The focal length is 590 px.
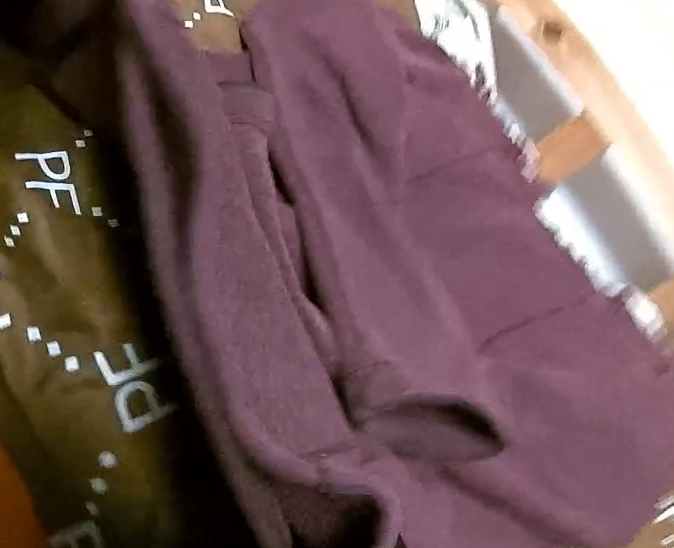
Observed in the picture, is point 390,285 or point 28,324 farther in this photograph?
point 390,285

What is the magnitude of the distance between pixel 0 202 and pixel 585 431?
33.4 cm

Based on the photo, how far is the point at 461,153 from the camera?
0.414 meters

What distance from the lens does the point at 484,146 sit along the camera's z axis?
43.9cm

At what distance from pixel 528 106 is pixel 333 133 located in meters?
0.327

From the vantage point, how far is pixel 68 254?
0.696 feet

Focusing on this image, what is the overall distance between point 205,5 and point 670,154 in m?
0.444

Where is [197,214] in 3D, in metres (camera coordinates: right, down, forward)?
(-0.030, -0.014, 0.127)

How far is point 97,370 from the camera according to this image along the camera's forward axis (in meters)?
0.192

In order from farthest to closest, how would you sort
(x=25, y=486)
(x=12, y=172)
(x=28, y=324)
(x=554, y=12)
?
(x=554, y=12), (x=12, y=172), (x=28, y=324), (x=25, y=486)

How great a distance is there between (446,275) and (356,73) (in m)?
0.154

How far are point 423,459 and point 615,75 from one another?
477 mm

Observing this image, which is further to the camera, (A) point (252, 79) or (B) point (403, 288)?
(A) point (252, 79)

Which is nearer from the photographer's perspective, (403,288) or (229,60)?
(403,288)

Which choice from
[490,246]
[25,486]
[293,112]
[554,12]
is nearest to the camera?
[25,486]

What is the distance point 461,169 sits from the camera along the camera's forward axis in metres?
0.404

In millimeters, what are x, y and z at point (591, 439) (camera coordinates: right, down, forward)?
(158, 96, 329)

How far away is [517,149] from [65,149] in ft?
1.396

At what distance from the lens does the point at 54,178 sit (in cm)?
23.0

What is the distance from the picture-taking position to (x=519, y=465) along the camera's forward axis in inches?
11.37

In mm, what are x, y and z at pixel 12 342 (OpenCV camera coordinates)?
(-107, 18, 173)

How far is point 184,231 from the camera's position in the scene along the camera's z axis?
0.127 m

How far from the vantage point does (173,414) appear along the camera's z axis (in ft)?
0.657
